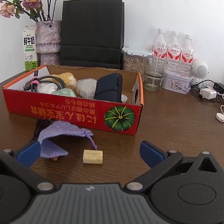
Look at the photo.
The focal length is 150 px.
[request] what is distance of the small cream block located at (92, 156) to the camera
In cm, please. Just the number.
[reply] 23.4
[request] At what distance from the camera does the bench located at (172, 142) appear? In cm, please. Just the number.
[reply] 27.8
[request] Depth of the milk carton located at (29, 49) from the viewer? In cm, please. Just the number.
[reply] 66.4
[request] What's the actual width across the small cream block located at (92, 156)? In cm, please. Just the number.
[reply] 3.2
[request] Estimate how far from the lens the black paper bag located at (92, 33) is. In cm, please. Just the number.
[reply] 54.2
